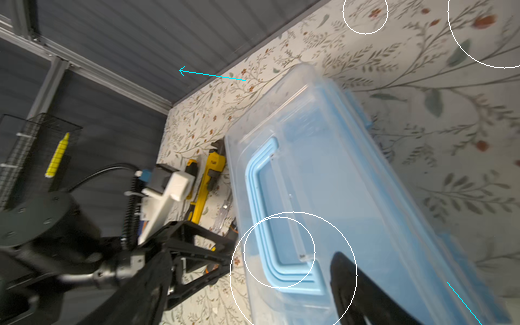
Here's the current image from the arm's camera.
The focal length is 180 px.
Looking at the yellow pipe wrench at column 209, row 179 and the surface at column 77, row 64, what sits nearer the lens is the yellow pipe wrench at column 209, row 179.
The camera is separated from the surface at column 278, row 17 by 442 mm.
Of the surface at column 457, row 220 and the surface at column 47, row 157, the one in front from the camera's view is the surface at column 457, row 220.
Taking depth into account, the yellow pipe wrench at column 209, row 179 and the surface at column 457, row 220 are 407 mm apart.
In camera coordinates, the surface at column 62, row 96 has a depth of 630 mm.
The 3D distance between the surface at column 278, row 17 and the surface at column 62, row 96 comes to 753 mm.
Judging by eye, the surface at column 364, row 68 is 271 mm from the camera.
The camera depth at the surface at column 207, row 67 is 630 mm.
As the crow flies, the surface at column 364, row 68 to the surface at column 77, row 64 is 888 mm.
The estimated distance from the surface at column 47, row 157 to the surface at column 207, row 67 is 574 mm.
